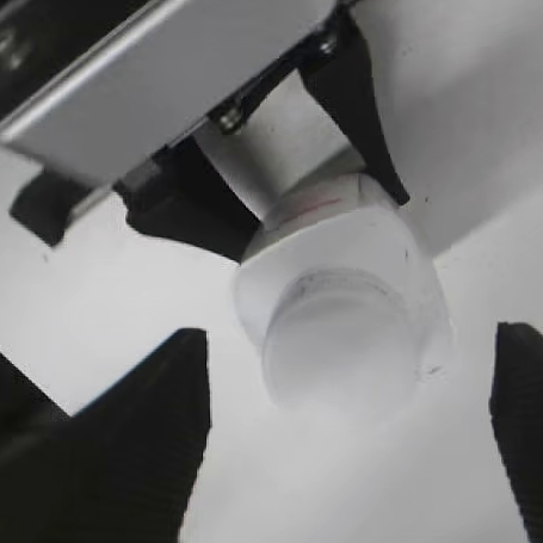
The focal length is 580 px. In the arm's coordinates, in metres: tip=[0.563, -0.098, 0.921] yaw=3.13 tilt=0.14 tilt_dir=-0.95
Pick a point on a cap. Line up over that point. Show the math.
Cap: at (338, 339)
Going straight down, the gripper lands at: (359, 311)
Gap right in the image ≈ -0.006 m
Gap up in the image ≈ -0.007 m
Image right, in the arm's axes = (cos(yaw), sin(yaw)) = (cos(3.13), sin(3.13)) = (-1.000, 0.012)
Image up, in the arm's axes = (-sin(yaw), cos(yaw)) = (-0.012, -1.000)
Move = gap right · image right + gap up · image up = -0.006 · (-1.000, 0.012) + (-0.007) · (-0.012, -1.000) = (0.006, 0.007) m
Goal = tip + move = (0.563, -0.098) + (0.006, 0.007) = (0.569, -0.091) m
Length of the move = √(0.006² + 0.007²) = 0.009 m
Lined up before the move (within 0.02 m)? 0.009 < 0.02, so yes
